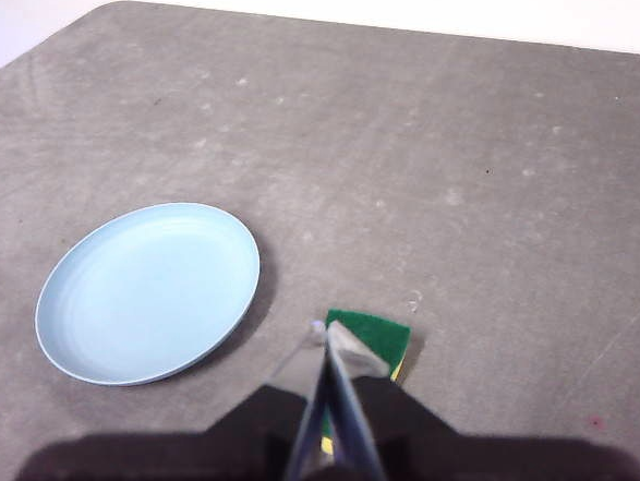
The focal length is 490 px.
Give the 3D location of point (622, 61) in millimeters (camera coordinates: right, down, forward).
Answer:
(394, -234, 639)

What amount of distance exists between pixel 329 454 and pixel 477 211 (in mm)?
312

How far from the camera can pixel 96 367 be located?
16.30 inches

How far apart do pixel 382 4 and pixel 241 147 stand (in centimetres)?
34.5

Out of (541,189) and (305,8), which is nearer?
(541,189)

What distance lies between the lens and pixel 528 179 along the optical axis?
512 mm

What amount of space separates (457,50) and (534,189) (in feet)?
0.984

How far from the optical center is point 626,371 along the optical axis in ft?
1.197

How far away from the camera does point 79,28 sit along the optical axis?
0.908 metres

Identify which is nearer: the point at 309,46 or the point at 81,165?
the point at 81,165

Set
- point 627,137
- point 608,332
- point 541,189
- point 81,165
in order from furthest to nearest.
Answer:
1. point 81,165
2. point 627,137
3. point 541,189
4. point 608,332

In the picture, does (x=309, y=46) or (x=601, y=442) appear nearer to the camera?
(x=601, y=442)

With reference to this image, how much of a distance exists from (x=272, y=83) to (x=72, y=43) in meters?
0.416

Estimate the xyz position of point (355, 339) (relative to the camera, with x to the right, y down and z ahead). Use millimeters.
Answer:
(9, 25, 123)

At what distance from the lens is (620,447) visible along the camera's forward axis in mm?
330

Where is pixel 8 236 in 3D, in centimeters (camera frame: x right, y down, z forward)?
(-34.3, -0.5, 55.0)

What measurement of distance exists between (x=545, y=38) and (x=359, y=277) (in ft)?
1.580

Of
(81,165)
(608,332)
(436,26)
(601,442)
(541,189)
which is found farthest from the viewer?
(436,26)

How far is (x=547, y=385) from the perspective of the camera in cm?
36.5

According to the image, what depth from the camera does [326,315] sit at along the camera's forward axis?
43.0cm

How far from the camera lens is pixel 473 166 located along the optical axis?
0.535 m

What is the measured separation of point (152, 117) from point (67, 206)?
178 mm

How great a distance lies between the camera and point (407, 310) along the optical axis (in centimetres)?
42.4
